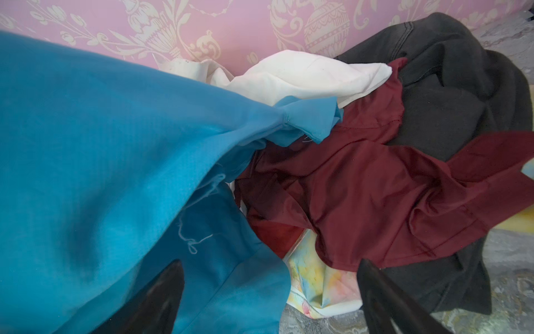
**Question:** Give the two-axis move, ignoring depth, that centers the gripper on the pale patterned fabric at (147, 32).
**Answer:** 0.221 metres left, 0.133 metres up

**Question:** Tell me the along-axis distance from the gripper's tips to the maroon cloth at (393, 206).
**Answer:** 0.104 metres

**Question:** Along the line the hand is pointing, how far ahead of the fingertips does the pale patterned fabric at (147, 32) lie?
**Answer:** 0.356 metres

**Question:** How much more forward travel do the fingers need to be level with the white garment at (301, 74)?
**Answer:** 0.246 metres

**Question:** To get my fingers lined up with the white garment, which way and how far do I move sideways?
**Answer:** 0.054 metres right

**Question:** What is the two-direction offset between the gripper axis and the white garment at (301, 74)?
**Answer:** 0.054 metres right, 0.071 metres up

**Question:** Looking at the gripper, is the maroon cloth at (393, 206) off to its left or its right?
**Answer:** right

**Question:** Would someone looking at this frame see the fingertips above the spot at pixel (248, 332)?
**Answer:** yes

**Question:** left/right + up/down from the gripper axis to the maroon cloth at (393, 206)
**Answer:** 0.144 metres right, 0.049 metres down

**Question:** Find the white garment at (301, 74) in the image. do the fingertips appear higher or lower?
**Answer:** lower

